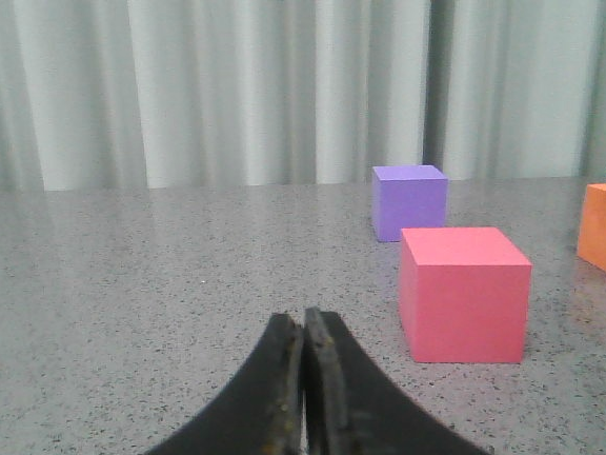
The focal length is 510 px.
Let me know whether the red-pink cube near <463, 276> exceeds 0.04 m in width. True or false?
true

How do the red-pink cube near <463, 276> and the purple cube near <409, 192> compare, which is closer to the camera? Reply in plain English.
Comparing the red-pink cube near <463, 276> with the purple cube near <409, 192>, the nearer to the camera is the red-pink cube.

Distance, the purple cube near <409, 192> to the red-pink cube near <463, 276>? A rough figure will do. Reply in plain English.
Measured in 3D, the distance from the purple cube near <409, 192> to the red-pink cube near <463, 276> is 8 in.

